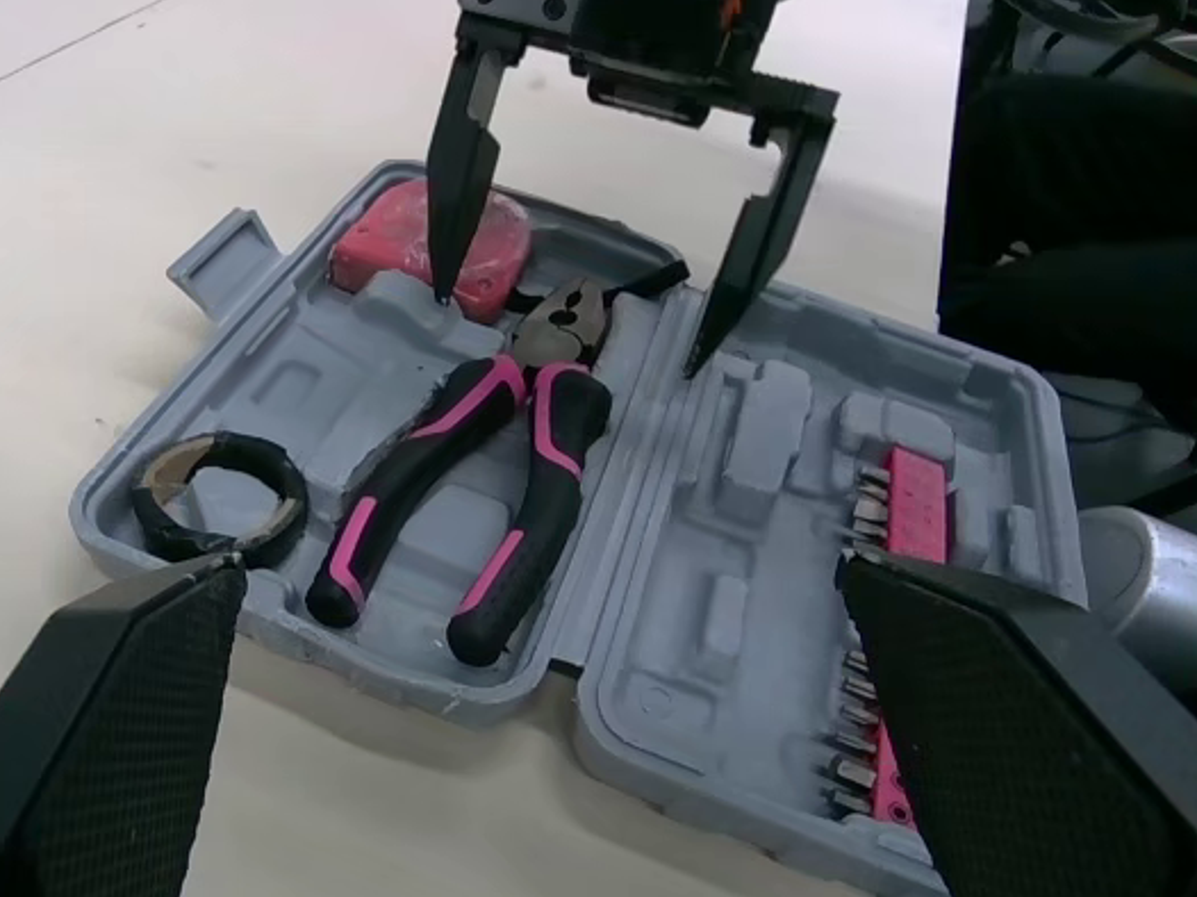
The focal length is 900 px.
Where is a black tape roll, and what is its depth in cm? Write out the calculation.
Location: (287, 508)
Edges: (132, 491), (307, 505)
Span in the image = sqrt((307 - 132)^2 + (505 - 491)^2) = 176 px
True span: about 4.3 cm
Distance = focal length * true span / span in the image = 900 * 4.3 / 176 = 22.0 cm
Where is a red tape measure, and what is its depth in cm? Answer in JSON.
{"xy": [397, 247], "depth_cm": 29.6}
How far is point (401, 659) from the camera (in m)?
0.21
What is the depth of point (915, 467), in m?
0.26
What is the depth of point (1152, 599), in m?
0.29
